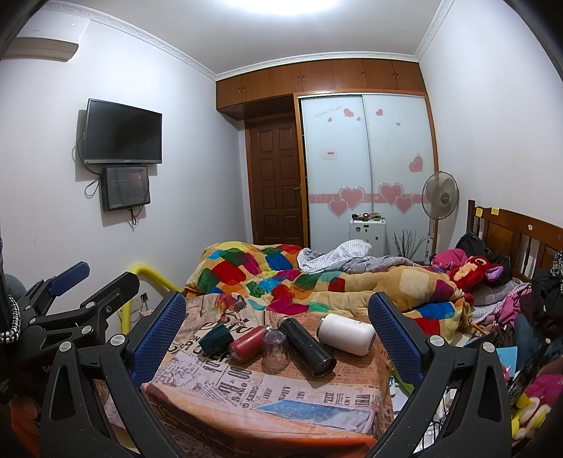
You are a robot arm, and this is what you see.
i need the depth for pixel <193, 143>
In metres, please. Close to 2.045 m.
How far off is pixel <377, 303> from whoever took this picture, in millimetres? 105 mm or so.
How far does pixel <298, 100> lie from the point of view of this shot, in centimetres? 212.8 cm, roughly.
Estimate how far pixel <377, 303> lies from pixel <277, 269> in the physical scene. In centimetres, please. It comes to 118.4 cm.
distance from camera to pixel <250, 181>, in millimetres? Roughly 3175 mm from the viewpoint.
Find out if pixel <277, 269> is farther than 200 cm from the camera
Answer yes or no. No
